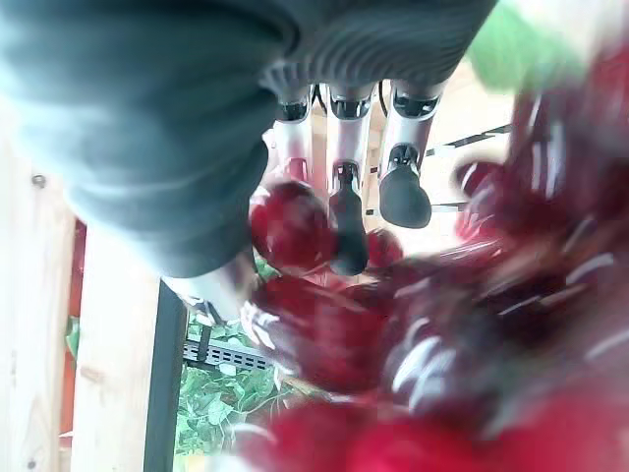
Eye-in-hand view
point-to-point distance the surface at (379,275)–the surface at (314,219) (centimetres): 3.2
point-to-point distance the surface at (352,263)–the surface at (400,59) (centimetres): 6.6
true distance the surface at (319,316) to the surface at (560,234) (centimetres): 14.9
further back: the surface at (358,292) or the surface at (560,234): surface at (560,234)
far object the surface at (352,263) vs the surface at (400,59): surface at (352,263)
